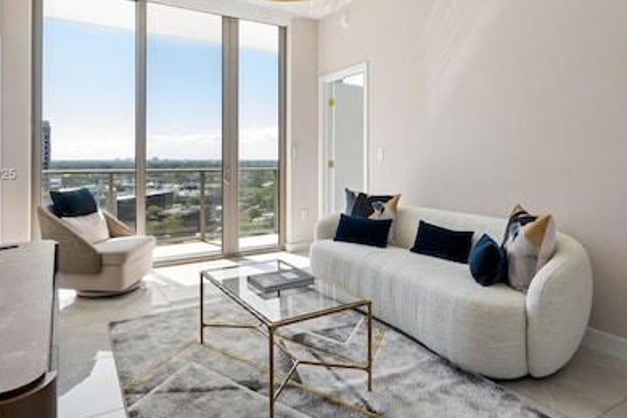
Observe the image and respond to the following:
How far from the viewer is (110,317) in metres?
3.26

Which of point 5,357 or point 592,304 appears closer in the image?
point 5,357

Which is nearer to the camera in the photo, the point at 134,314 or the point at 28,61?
the point at 134,314

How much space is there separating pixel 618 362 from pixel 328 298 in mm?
1790

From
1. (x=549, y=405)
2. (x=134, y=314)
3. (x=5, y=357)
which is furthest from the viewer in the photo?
(x=134, y=314)

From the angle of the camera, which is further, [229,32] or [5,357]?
[229,32]

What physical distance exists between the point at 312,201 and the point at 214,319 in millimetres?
2713

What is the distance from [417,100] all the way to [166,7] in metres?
2.93

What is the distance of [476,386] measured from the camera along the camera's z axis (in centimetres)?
228

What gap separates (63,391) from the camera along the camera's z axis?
7.39 feet

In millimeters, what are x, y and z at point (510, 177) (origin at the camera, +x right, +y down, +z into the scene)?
(1500, -248, 3203)

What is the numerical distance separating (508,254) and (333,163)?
3268mm

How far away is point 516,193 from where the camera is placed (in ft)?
10.4

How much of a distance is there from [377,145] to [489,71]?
1.53 metres

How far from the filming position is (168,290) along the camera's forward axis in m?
3.92

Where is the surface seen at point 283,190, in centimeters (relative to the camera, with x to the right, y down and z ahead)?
(-38, -26, 560)

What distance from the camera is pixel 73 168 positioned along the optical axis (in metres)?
4.38

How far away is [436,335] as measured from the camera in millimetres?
2547

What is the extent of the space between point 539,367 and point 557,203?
1.18m

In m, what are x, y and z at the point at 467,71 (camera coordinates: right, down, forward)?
(1.29, -1.16, 3.47)

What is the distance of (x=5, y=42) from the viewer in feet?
12.5

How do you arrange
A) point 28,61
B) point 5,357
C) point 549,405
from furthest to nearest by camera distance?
point 28,61 > point 549,405 > point 5,357

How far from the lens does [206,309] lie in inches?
134
